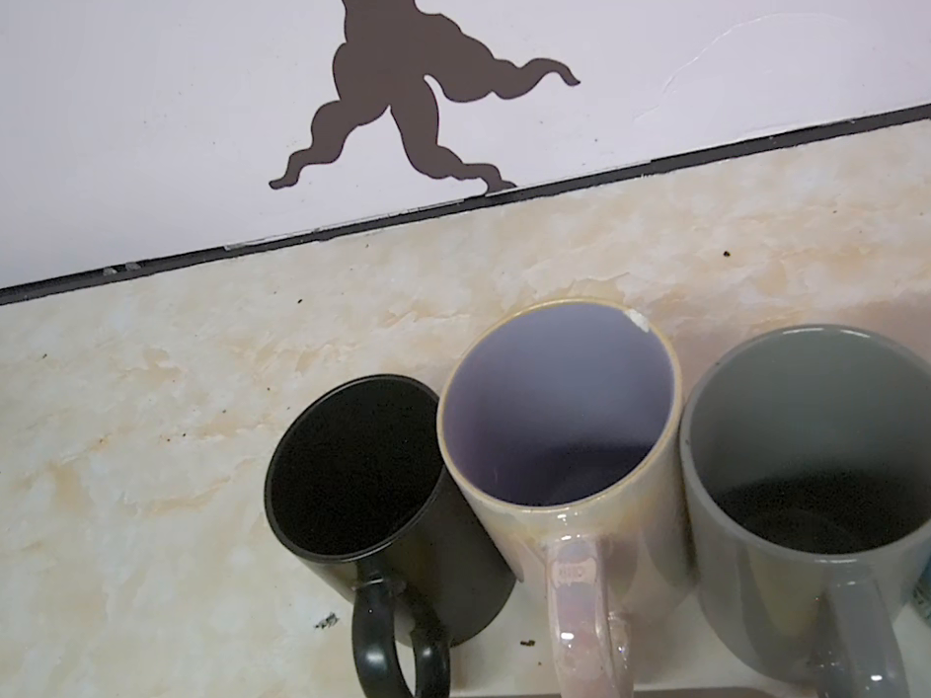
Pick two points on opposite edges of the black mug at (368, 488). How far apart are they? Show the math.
Real size: about 11.8 cm
Endpoints: (318, 398), (456, 644)
Size in the image = sqrt((456 - 318)^2 + (644 - 398)^2) = 282 px
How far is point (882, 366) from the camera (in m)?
0.213
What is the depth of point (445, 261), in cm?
46.5
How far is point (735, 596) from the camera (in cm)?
22.5
